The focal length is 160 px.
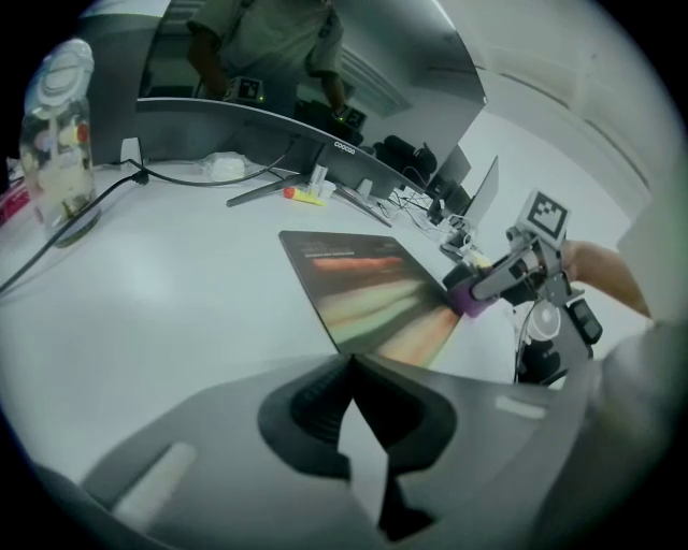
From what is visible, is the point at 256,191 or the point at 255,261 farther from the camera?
the point at 256,191

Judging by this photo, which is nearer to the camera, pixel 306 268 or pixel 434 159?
pixel 306 268

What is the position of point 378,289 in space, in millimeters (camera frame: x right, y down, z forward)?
(37, 18, 187)

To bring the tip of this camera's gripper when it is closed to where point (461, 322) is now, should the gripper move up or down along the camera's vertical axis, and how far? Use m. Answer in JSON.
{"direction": "down", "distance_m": 0.024}

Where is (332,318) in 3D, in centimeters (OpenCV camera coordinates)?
(-1.2, 3.7, 13.3)

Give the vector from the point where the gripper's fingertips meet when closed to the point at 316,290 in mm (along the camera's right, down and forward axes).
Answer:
(-36, -39, 35)

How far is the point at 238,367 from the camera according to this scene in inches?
3.11

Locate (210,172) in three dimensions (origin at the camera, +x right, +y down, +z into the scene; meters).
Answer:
(-0.212, -0.158, 0.182)

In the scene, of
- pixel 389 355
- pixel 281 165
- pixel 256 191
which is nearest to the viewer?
pixel 389 355

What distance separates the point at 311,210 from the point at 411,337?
0.784 ft

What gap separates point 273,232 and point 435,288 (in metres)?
0.261

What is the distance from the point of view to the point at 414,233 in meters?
0.445

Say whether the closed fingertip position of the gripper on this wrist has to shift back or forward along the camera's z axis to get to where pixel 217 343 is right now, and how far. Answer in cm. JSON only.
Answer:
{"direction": "back", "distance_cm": 2.8}

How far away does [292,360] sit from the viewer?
0.320ft

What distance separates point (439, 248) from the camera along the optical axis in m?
0.470

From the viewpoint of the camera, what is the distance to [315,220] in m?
0.238

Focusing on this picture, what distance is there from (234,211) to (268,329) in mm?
161

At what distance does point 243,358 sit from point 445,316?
0.244 metres

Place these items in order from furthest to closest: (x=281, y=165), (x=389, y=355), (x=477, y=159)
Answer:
1. (x=477, y=159)
2. (x=281, y=165)
3. (x=389, y=355)

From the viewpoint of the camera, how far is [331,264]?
0.179 meters

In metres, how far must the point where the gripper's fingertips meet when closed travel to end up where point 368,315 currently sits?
0.047

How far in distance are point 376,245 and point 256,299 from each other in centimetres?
20.5

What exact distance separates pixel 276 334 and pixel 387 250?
220mm

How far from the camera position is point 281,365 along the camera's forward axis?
9.2 cm

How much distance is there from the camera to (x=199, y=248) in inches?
4.58

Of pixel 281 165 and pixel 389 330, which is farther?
pixel 281 165

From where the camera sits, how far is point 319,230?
22.4 centimetres
